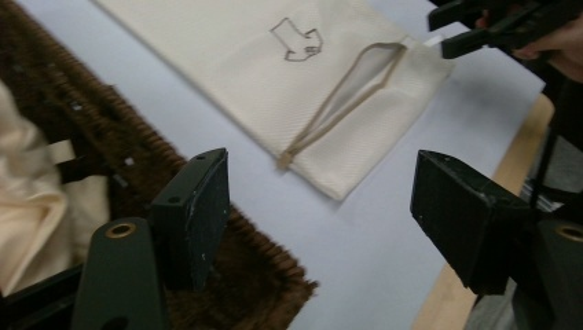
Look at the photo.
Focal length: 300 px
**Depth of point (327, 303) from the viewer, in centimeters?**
24.5 cm

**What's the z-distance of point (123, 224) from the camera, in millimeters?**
71 mm

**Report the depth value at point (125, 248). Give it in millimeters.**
63 mm

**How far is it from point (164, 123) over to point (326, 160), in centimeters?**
15.9 cm

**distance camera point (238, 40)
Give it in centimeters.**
34.9 cm

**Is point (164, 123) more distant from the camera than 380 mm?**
No

